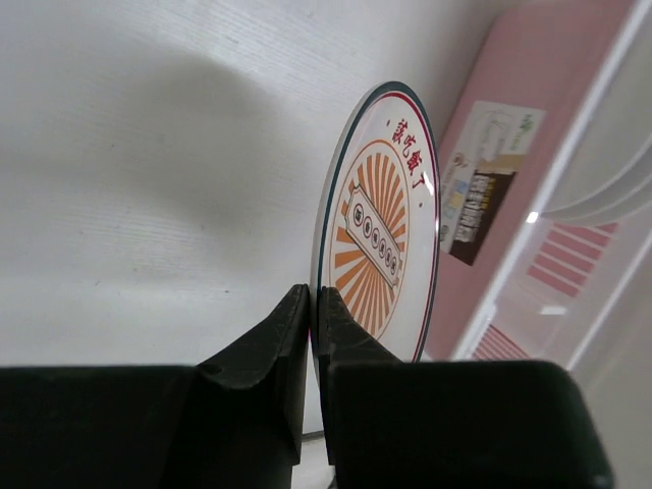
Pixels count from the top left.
camera depth of pixel (245, 199) - 347 mm
line length pixel (316, 139) to pixel (304, 443) - 417 mm
camera-to-pixel (406, 342) distance - 252 mm
pixel (316, 139) distance to camera - 358 mm
pixel (484, 80) depth (from camera) - 396 mm
